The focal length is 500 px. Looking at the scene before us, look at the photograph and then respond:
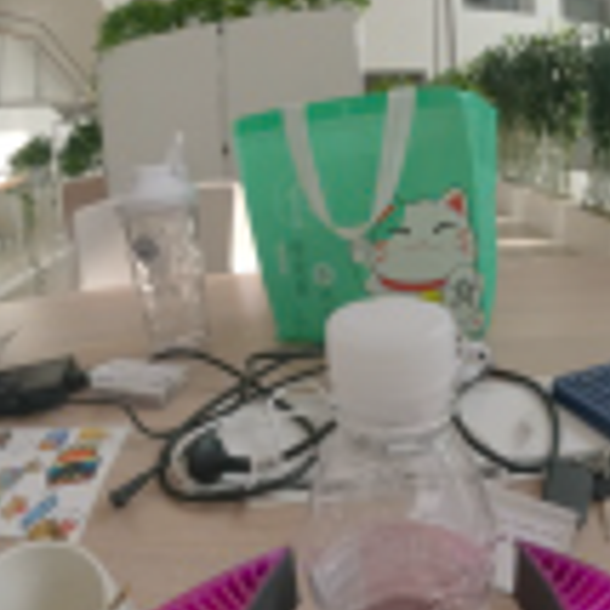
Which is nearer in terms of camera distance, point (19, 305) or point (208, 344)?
point (208, 344)

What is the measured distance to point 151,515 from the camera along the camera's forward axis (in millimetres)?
305

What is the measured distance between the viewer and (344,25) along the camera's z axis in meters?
2.48

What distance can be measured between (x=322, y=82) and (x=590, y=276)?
7.499 ft

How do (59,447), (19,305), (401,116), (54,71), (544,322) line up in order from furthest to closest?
(54,71) > (19,305) > (544,322) > (401,116) > (59,447)

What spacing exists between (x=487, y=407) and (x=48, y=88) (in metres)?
6.37

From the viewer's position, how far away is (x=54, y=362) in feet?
1.67

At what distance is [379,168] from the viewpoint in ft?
1.46

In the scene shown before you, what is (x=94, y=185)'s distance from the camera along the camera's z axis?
2860mm

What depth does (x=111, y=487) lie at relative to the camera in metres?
0.34

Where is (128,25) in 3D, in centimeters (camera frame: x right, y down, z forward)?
(-115.0, -168.5, 249.9)

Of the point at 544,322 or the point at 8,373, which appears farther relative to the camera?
the point at 544,322

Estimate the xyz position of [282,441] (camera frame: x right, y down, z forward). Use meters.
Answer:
(-0.019, 0.098, 0.353)

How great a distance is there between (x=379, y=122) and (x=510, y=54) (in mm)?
4344

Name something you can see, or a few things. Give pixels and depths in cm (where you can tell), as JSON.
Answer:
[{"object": "clear water bottle", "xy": [401, 538]}, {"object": "white cap", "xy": [390, 333]}, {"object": "green bag", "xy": [362, 202], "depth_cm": 46.0}, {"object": "white cup", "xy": [37, 607], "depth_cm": 17.6}]

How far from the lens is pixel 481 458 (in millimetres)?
309

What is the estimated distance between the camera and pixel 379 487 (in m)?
0.10

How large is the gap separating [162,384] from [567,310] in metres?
0.48
